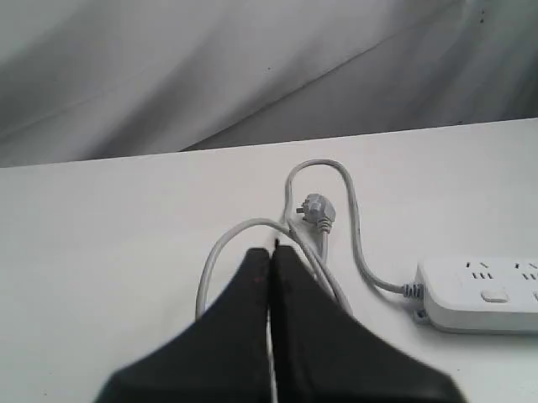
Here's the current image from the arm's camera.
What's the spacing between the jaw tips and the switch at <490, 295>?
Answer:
282 mm
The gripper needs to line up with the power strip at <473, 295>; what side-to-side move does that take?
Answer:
right: 163 mm
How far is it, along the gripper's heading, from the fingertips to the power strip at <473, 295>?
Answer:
181 mm
